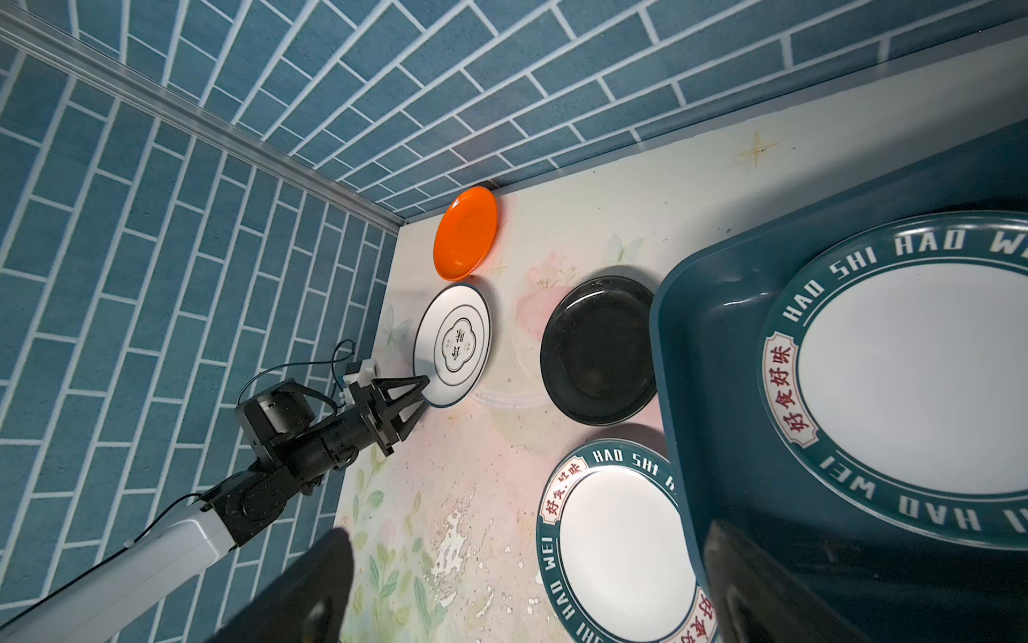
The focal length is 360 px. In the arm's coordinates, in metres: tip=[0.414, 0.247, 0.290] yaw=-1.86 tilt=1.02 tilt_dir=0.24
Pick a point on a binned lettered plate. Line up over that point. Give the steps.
Binned lettered plate: at (894, 351)
Spot straight below the gripper: (732, 501)
Error right in the image ≈ 0.115 m
Error up in the image ≈ 0.090 m
Image right, in the arm's axes = (cos(yaw), sin(yaw)) = (cos(-1.86), sin(-1.86)) = (-0.285, -0.958)
Image up, in the arm's axes = (-sin(yaw), cos(yaw)) = (0.958, -0.285)
Move = error right * image right + error up * image up = 0.115 * (-0.285, -0.958) + 0.090 * (0.958, -0.285) = (0.053, -0.136) m
Target = tip + move = (0.414, 0.247) + (0.053, -0.136) = (0.467, 0.111) m
Distance to move = sqrt(0.053^2 + (-0.136)^2) = 0.146 m
Lined up to begin with (within 0.02 m)? 0.146 >= 0.02, so no
